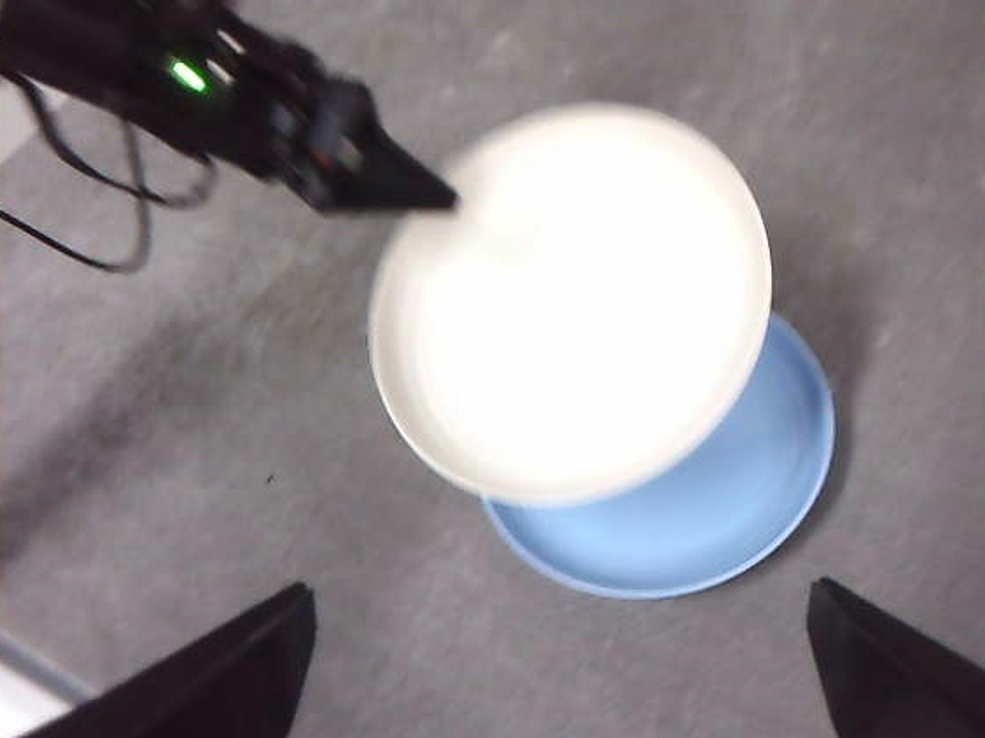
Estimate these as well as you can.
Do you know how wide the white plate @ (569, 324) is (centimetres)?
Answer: I'd say 20.0 centimetres.
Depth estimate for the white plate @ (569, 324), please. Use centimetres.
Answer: The white plate @ (569, 324) sits about 39.2 centimetres away.
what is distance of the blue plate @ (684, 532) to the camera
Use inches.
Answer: 16.7 inches.
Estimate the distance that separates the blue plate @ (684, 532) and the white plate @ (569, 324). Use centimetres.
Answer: Approximately 13.0 centimetres.
